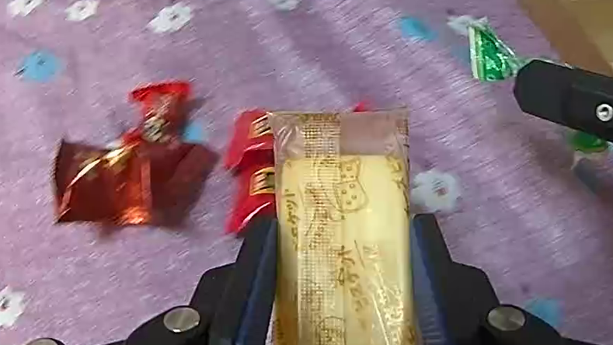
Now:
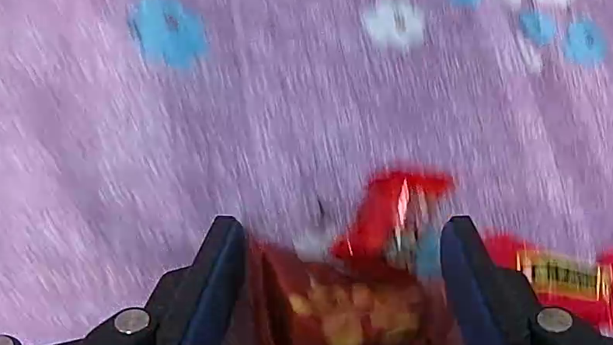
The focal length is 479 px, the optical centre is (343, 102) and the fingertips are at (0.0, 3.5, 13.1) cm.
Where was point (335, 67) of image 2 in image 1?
[132, 54]
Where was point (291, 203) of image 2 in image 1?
[105, 126]
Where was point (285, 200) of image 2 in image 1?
[102, 126]
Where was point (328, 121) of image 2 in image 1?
[127, 82]
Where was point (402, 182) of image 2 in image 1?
[153, 91]
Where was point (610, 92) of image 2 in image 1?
out of view
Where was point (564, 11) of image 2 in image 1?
out of view
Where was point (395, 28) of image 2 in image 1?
[170, 21]
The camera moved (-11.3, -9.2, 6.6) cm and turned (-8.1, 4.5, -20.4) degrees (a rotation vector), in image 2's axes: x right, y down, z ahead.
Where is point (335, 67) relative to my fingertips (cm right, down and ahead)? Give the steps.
In image 1: (132, 54)
Lens distortion: too large to triangulate
Estimated depth ~ 16.5 cm
Right of the camera = (x - centre x) * depth / focal length = (335 - 343) * 16.5 / 479 = -0.3 cm
Down from the camera = (y - centre y) * depth / focal length = (67 - 102) * 16.5 / 479 = -1.2 cm
From the fingertips = (right, down, depth) - fingertips = (-0.3, -1.2, 16.5) - (0.0, 3.5, 13.1) = (-0.3, -4.7, 3.4) cm
Between the fingers? no
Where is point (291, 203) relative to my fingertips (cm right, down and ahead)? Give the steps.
In image 1: (105, 126)
Lens distortion: significant, but it mostly cancels in the depth
Corrected for the turn = (105, 126) rotated by (8.1, -4.5, 20.4) degrees = (72, -38)
Shift in y = -38 - 203 = -241 px
Pixels from centre = -38 - 102 = -140 px
Depth = (focal length * move down - pixels from centre * move ahead) / shift = (479 * (-9.2) - (-140) * 6.6) / (-241) = (-4406.8 - (-924)) / (-241) = -3482.8 / (-241) = 14.5 cm
Right of the camera = (x - centre x) * depth / focal length = (291 - 343) * 14.5 / 479 = -1.6 cm
Down from the camera = (y - centre y) * depth / focal length = (203 - 102) * 14.5 / 479 = 3.1 cm
From the fingertips = (right, down, depth) - fingertips = (-1.6, 3.1, 14.5) - (0.0, 3.5, 13.1) = (-1.6, -0.4, 1.4) cm
Between the fingers? no
